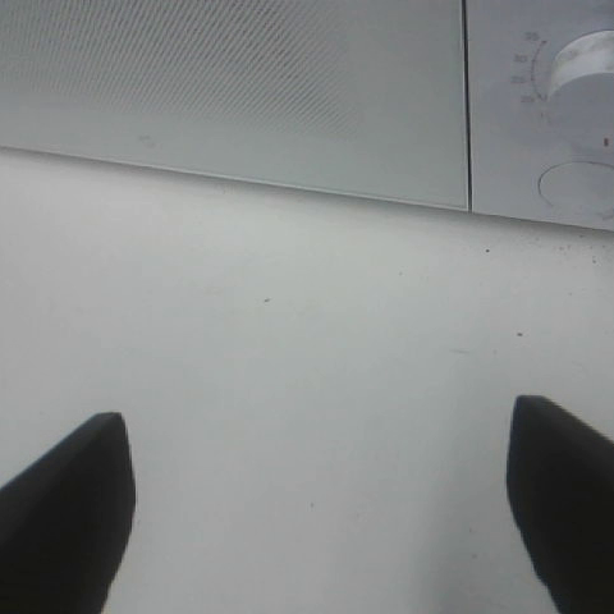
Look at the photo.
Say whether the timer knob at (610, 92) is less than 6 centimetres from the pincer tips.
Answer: no
